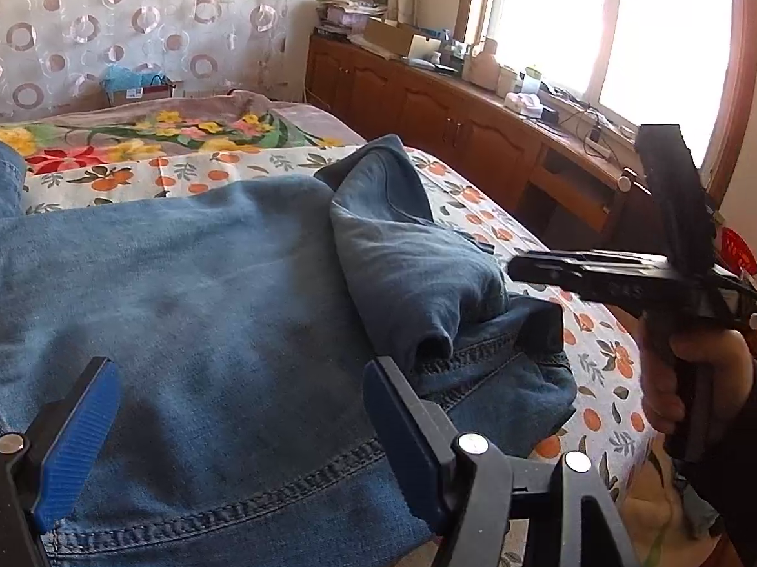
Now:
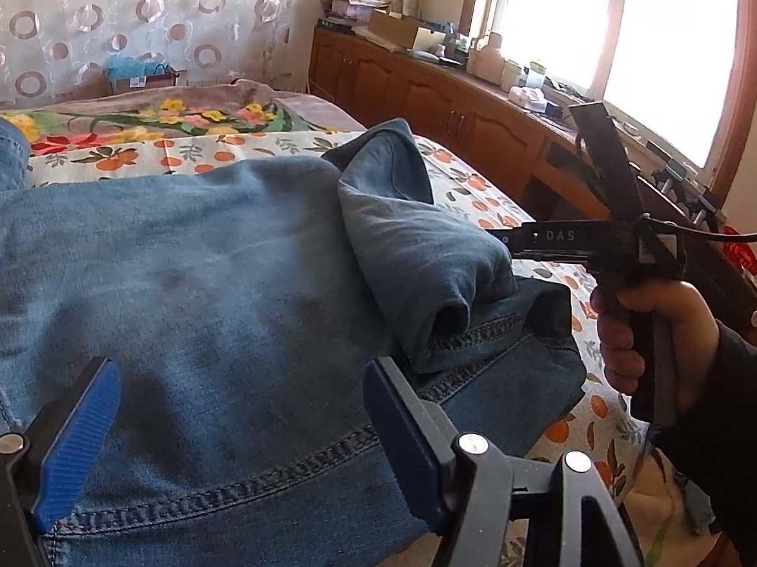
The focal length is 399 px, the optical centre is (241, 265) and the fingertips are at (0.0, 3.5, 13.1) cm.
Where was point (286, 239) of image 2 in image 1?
[279, 262]
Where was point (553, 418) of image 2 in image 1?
[543, 435]
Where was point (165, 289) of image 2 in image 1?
[158, 316]
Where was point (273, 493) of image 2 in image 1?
[263, 514]
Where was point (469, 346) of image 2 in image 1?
[457, 368]
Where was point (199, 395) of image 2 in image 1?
[191, 420]
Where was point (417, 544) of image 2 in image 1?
[406, 560]
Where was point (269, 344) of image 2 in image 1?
[260, 369]
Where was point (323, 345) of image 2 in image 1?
[314, 369]
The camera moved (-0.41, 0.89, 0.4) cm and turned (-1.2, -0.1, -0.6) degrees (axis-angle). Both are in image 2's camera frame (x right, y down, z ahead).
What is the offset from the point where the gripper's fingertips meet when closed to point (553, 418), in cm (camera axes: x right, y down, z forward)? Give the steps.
Same point in image 1: (543, 435)
Lens distortion: too large to triangulate
Depth by eye: about 14.6 cm
Right of the camera: about 16.0 cm
Down from the camera: about 7.8 cm
From the fingertips = (right, down, depth) - fingertips = (16.0, 7.8, 14.6) - (0.0, 3.5, 13.1) = (16.0, 4.3, 1.5) cm
Is that point where the fingertips would close? no
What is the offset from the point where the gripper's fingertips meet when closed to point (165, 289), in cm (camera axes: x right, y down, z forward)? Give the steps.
Same point in image 1: (158, 316)
Lens distortion: small
Corrected for the turn = (158, 316) rotated by (1.2, 0.1, 0.6) degrees = (158, 307)
Parallax in y = 307 - 289 = 18 px
Pixels from centre = 307 - 265 = 42 px
Depth = (focal length * move down - pixels from centre * move ahead) / parallax = (399 * 0.89 - 42 * 0.4) / 18 = (355.11 - 16.8) / 18 = 338.31 / 18 = 18.8 cm
Right of the camera = (x - centre x) * depth / focal length = (165 - 241) * 18.8 / 399 = -3.6 cm
Down from the camera = (y - centre y) * depth / focal length = (289 - 265) * 18.8 / 399 = 1.1 cm
From the fingertips = (right, down, depth) - fingertips = (-3.6, 1.1, 18.8) - (0.0, 3.5, 13.1) = (-3.6, -2.4, 5.7) cm
Is that point where the fingertips would close? no
